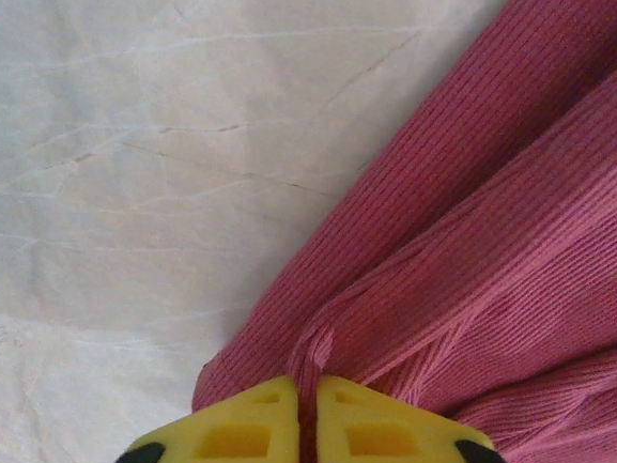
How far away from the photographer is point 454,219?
0.093 metres

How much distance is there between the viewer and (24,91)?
0.327ft

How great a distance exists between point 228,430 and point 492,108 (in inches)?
3.20

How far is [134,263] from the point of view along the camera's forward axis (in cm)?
12.0

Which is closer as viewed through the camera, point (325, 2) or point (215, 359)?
point (325, 2)

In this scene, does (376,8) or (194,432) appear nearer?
(194,432)

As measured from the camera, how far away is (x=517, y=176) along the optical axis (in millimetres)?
87

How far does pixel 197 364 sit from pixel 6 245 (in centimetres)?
6.7

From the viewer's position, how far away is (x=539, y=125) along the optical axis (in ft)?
0.296

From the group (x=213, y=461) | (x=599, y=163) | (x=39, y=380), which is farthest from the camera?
(x=39, y=380)

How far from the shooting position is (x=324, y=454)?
0.059 m

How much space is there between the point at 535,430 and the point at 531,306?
1.59 inches

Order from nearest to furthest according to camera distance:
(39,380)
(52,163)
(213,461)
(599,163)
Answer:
(213,461), (599,163), (52,163), (39,380)

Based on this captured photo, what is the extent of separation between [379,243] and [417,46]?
0.143 feet

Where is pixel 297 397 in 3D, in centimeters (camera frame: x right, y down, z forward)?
(-0.2, 3.2, 7.9)

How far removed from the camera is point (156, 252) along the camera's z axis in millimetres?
118

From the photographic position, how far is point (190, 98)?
0.098 m

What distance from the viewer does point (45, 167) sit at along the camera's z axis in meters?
0.108

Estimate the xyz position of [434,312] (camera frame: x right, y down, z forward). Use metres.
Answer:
(0.028, 0.018, 0.093)

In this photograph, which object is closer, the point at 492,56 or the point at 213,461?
the point at 213,461

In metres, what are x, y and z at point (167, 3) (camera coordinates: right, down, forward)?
(-0.030, -0.048, 0.089)

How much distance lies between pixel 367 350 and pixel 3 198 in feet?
0.344

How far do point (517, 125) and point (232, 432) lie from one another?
0.083m
